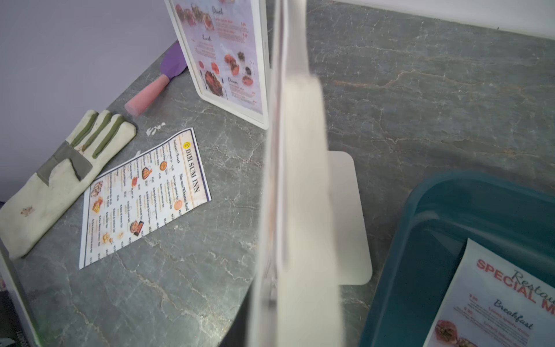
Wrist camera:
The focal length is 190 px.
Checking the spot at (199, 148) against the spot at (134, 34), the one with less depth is the spot at (199, 148).
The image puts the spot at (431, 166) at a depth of 0.243 m.
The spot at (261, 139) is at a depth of 0.305 m.
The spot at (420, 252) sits 0.207 m from the camera.
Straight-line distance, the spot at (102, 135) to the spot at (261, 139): 0.303 m.
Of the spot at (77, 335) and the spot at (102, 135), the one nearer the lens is the spot at (77, 335).
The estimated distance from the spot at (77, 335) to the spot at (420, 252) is 0.416 m.
